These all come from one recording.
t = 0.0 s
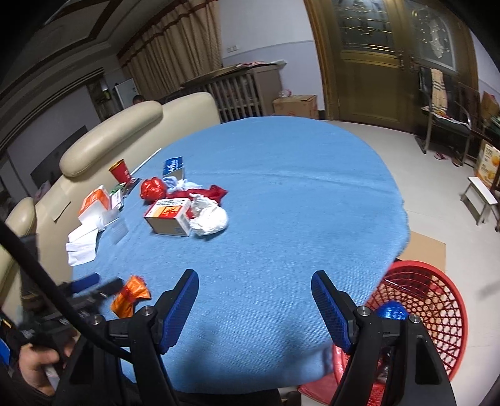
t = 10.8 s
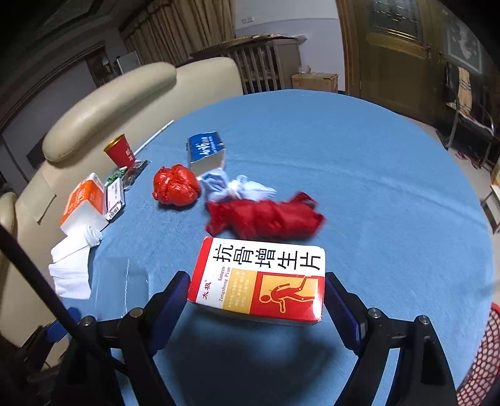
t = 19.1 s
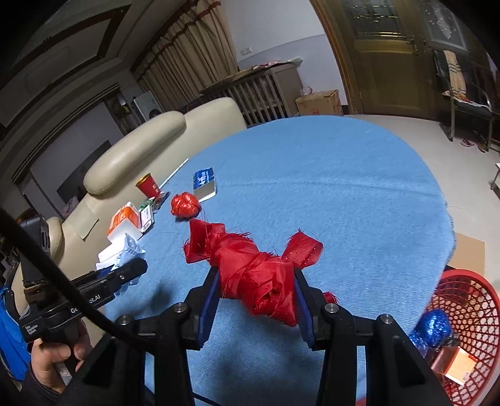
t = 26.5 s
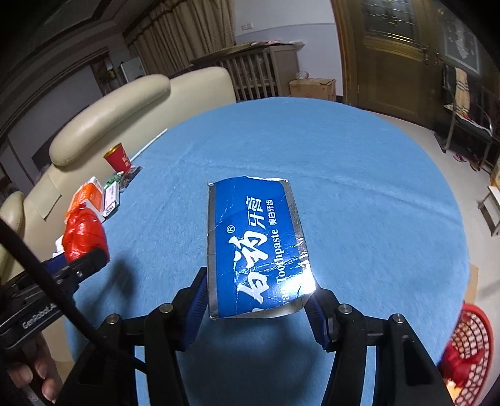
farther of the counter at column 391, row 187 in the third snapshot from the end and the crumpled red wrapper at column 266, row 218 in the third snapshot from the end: the counter
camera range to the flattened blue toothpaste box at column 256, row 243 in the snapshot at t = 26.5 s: 10 centimeters
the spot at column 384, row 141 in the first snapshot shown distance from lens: 160 centimeters
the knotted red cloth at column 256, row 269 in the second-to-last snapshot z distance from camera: 10 centimeters
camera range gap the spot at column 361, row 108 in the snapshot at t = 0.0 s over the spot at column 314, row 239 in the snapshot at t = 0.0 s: 163 centimeters
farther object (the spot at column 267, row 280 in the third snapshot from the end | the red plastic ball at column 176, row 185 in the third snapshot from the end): the red plastic ball at column 176, row 185 in the third snapshot from the end
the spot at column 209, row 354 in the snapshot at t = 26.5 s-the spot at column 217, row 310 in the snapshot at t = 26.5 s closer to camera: the spot at column 217, row 310 in the snapshot at t = 26.5 s
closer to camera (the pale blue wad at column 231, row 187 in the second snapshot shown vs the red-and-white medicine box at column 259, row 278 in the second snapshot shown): the red-and-white medicine box
